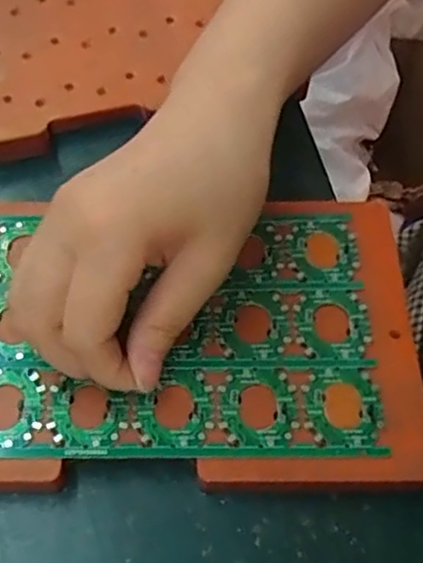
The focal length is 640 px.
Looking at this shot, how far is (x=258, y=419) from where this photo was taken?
0.255 metres

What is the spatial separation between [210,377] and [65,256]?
0.079 metres

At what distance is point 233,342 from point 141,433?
5.7 cm

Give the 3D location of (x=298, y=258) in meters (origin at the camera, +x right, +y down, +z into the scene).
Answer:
(0.039, -0.009, 0.301)

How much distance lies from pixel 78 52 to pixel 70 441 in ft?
0.783

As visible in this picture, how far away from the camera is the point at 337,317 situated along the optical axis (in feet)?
0.936

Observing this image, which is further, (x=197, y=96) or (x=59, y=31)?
(x=59, y=31)

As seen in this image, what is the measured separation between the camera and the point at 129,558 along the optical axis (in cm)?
23.4

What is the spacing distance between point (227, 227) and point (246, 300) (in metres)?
0.052

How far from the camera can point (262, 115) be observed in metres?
0.259

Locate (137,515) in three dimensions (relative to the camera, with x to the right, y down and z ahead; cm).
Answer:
(-3.0, 9.3, 24.4)

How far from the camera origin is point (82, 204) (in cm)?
23.0

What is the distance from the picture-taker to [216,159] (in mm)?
247

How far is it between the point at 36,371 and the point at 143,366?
1.98 inches

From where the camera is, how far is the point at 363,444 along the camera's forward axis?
251mm

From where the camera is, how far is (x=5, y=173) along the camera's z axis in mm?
348

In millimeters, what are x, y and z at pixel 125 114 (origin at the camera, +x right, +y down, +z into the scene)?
(-48, -89, 368)

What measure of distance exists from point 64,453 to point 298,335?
0.110 m

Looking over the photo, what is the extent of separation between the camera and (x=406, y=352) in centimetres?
27.7
